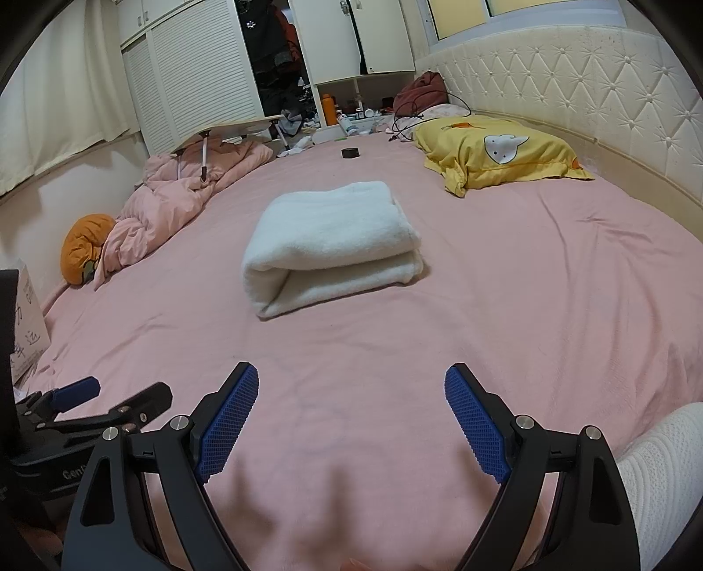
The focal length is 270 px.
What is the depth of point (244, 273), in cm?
29.4
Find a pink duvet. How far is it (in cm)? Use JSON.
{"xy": [565, 290], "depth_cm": 24.0}
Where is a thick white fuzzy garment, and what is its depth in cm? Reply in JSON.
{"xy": [316, 246], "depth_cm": 29.5}
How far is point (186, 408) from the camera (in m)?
0.232
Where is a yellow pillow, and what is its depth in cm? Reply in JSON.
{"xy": [477, 151], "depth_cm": 46.6}
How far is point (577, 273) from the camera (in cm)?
24.9
